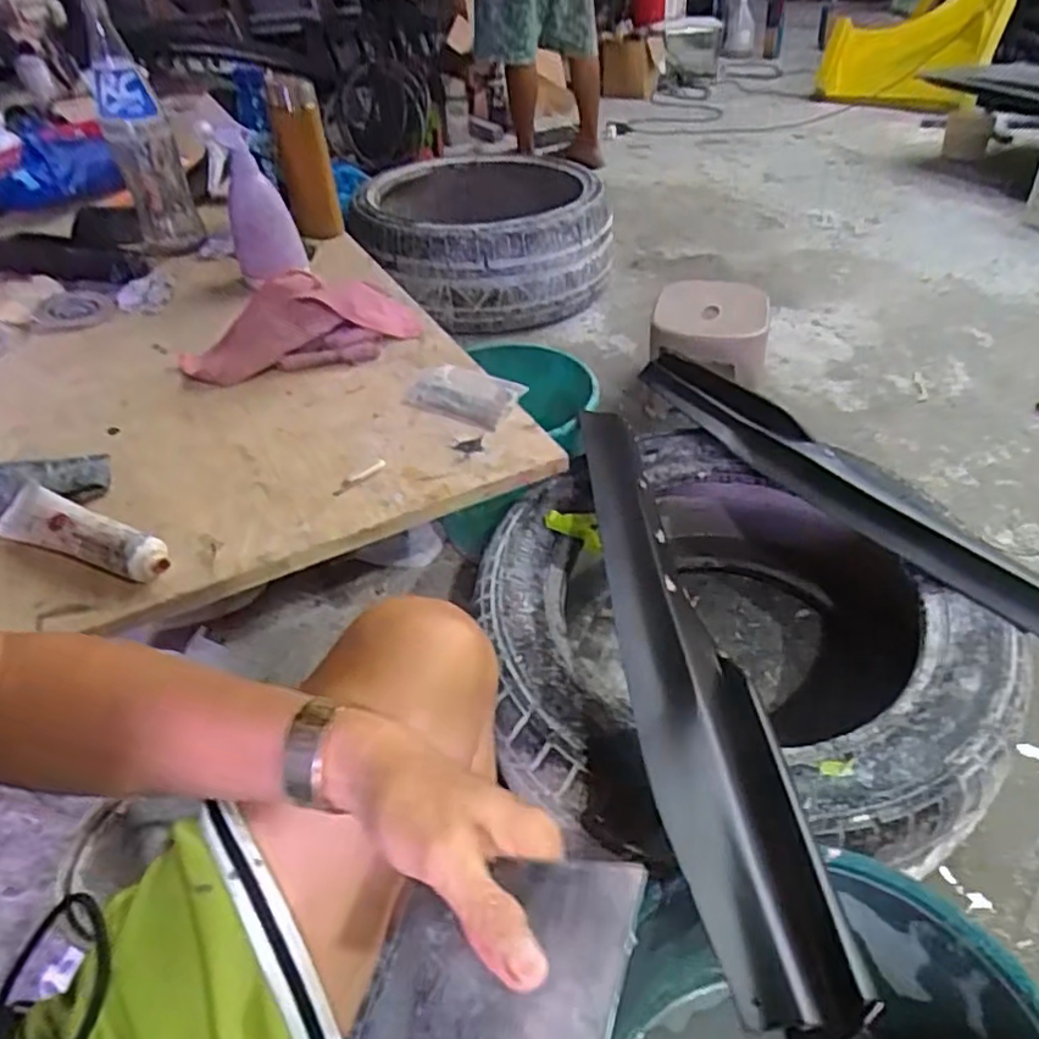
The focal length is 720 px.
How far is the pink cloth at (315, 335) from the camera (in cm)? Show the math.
Edges: (178, 359), (419, 316)
Actual span ~ 28.1 cm
Apparent span = sqrt((419 - 178)**2 + (359 - 316)**2) = 245 px
Distance = focal length * actual span / apparent span = 720 * 28.1 / 245 = 82.6 cm
